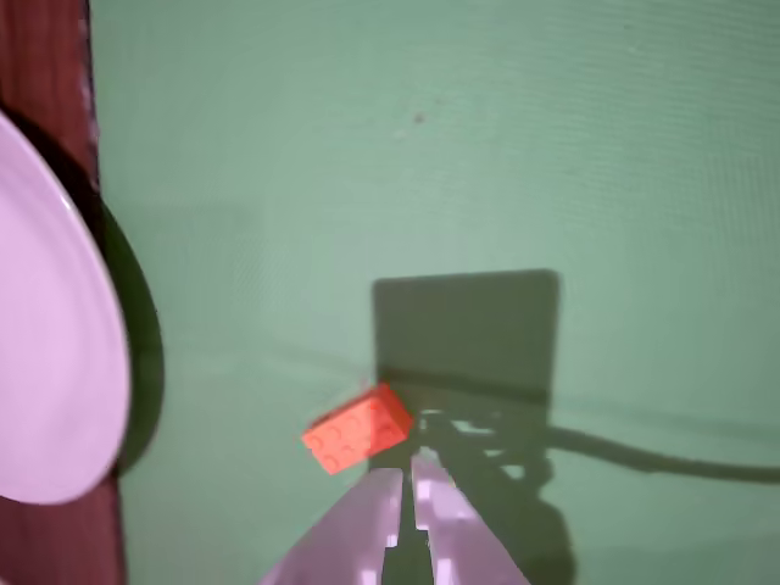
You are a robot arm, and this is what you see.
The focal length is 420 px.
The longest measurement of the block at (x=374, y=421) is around 1.5 inches.
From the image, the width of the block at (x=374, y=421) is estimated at 0.8 inches.
